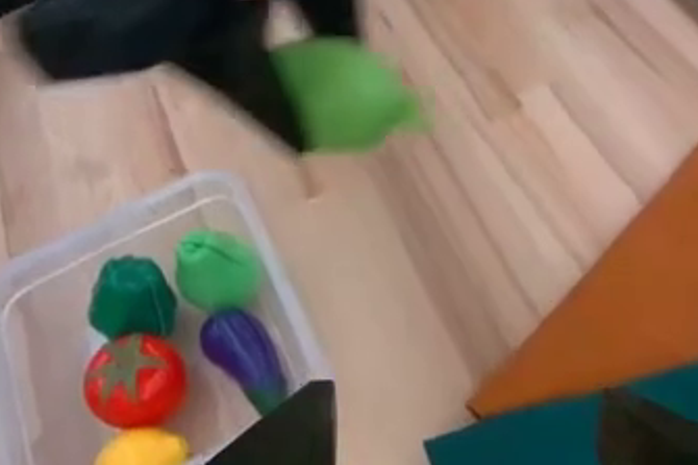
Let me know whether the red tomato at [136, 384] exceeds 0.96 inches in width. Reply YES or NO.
YES
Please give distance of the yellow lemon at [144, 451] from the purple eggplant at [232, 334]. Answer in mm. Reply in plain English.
The purple eggplant at [232, 334] lies at a distance from the yellow lemon at [144, 451] of about 77 millimetres.
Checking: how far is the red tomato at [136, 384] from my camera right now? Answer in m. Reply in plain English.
The camera is separated from the red tomato at [136, 384] by 0.363 metres.
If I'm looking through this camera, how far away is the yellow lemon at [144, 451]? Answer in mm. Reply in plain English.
From the viewpoint of this photo, the yellow lemon at [144, 451] is 353 millimetres away.
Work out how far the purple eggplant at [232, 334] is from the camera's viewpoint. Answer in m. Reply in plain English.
The range from the camera to the purple eggplant at [232, 334] is 0.382 metres.
